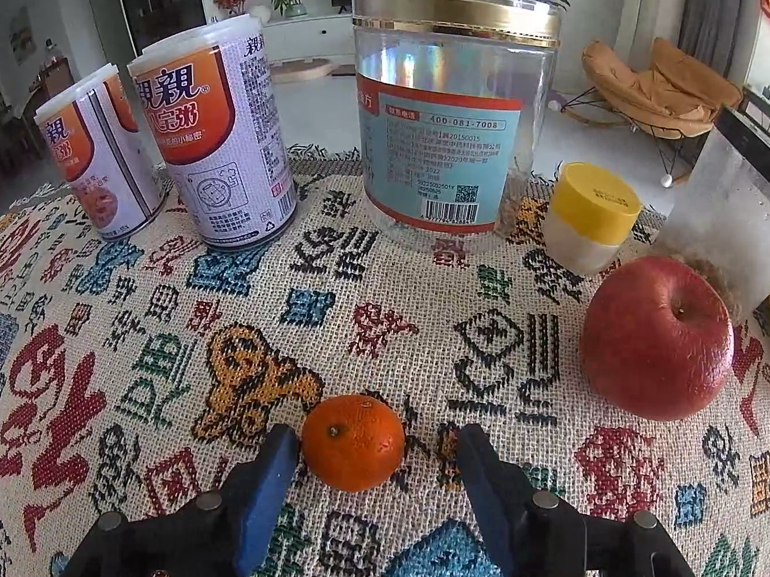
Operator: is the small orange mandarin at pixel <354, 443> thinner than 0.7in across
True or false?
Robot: false
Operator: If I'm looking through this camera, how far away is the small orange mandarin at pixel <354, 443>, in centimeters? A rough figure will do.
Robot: 11cm
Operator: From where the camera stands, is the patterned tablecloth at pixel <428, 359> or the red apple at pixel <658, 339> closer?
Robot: the red apple
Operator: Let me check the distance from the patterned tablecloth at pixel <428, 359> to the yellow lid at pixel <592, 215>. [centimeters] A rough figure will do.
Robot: 11cm
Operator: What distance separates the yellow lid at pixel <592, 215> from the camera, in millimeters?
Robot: 137mm
